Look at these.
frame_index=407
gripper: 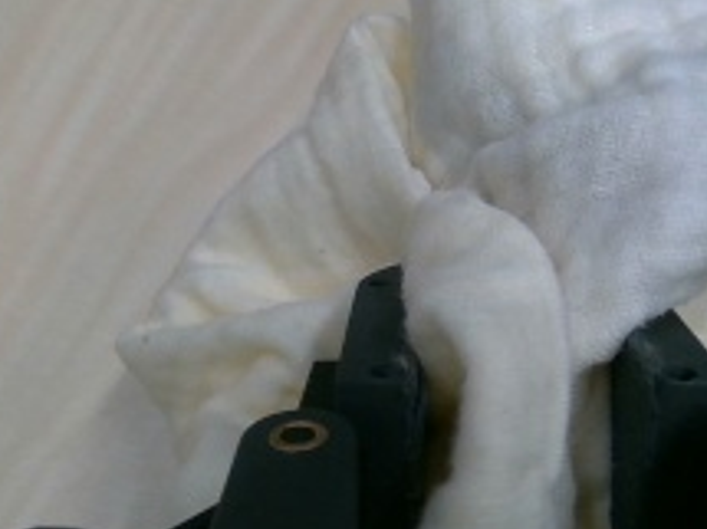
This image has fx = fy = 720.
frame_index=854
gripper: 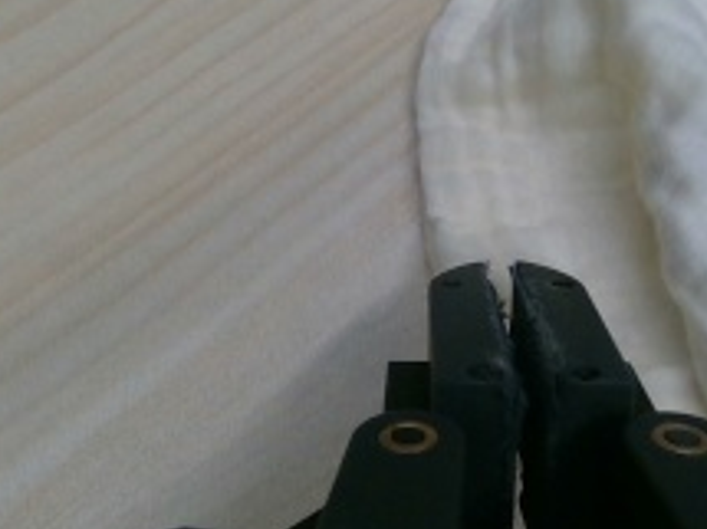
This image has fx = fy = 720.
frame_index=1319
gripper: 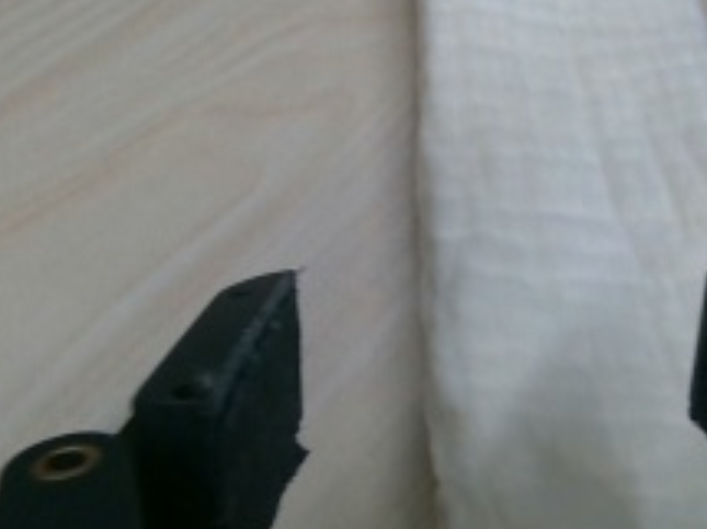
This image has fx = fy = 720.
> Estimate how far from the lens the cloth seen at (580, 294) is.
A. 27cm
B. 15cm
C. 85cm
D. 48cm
B
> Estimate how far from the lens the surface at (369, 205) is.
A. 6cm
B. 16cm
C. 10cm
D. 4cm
B
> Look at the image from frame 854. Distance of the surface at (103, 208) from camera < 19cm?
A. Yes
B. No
A
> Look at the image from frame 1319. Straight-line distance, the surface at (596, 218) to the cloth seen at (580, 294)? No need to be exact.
2cm
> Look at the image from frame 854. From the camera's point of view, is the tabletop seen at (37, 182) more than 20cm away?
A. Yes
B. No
B
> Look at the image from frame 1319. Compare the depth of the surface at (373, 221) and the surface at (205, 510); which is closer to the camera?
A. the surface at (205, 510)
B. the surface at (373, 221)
A
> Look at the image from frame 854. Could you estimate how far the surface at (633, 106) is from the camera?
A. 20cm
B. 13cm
B
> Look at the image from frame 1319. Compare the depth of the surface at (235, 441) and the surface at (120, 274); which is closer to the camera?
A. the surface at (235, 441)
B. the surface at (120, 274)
A
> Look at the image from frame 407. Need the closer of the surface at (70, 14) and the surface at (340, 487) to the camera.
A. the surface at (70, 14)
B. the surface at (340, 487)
B
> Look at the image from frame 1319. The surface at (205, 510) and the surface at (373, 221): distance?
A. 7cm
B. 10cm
B
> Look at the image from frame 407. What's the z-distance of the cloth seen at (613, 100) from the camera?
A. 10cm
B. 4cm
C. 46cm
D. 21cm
A
